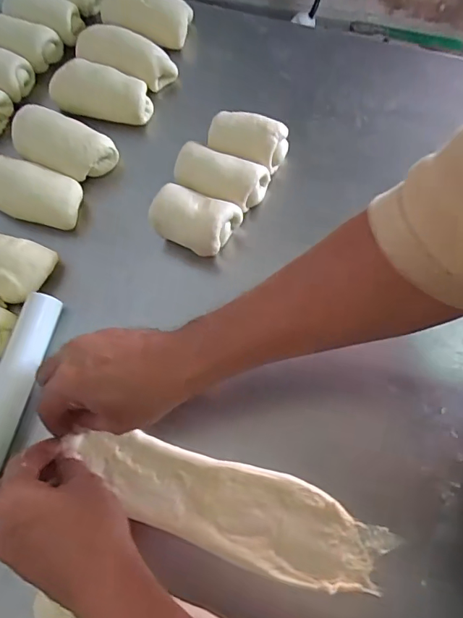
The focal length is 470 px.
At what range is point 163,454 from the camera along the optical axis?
0.39 metres

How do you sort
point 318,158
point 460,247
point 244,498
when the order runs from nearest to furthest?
point 460,247 < point 244,498 < point 318,158

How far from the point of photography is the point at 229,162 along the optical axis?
0.44 metres

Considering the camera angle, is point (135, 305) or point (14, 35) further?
point (14, 35)

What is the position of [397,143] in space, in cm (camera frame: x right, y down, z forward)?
(17.3, -17.2, 48.7)

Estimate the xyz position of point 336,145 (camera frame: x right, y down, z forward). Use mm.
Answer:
(111, -172, 493)

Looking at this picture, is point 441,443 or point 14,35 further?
point 14,35

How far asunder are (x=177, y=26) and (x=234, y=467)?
49.3 cm

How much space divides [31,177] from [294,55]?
32.0cm

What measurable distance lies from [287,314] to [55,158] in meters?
0.33

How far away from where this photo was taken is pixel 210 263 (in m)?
0.47

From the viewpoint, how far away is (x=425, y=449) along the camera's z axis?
0.38 metres

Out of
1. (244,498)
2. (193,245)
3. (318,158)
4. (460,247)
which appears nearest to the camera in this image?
(460,247)

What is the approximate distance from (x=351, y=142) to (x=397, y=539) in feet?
1.24

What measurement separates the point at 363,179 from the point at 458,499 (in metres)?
0.31

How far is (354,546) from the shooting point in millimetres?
352

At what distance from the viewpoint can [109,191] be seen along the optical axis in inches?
19.81

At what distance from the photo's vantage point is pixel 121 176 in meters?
0.51

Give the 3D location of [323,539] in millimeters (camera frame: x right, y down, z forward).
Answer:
(70, 174, 353)

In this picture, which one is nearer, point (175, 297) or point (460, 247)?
point (460, 247)

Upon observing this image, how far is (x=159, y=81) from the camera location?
53.2 centimetres

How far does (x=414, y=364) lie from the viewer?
1.334 feet

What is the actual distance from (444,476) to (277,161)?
0.33m
